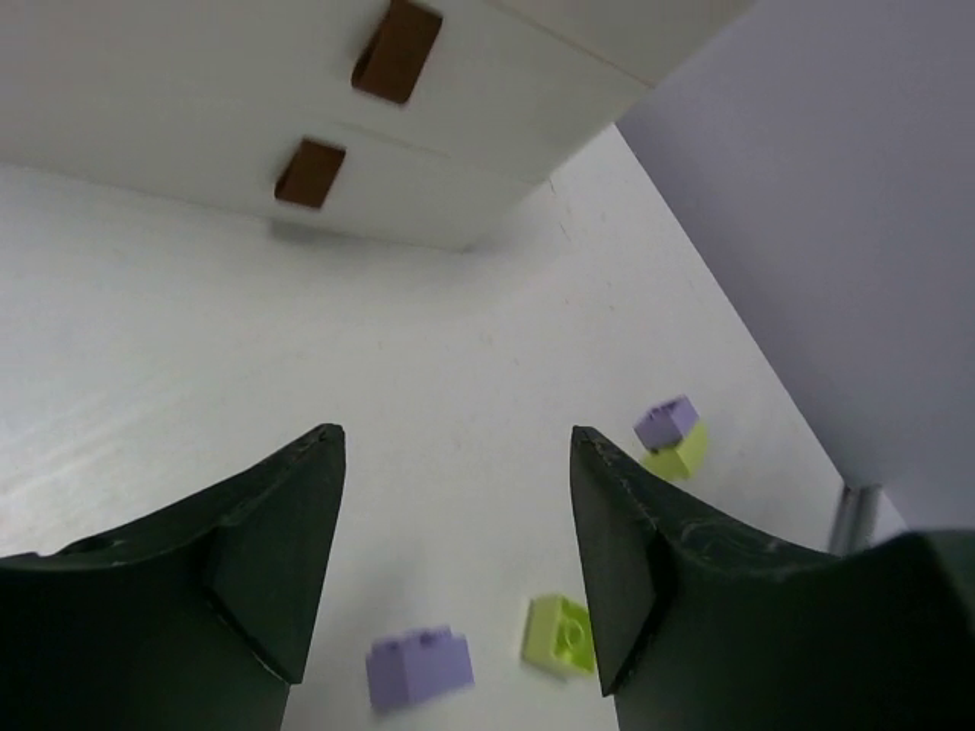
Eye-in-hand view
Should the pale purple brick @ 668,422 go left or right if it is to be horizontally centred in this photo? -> left
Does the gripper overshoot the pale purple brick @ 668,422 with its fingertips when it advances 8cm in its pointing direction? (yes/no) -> no
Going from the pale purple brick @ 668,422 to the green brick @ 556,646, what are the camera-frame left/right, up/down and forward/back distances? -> left by 9cm, down by 10cm, back by 12cm
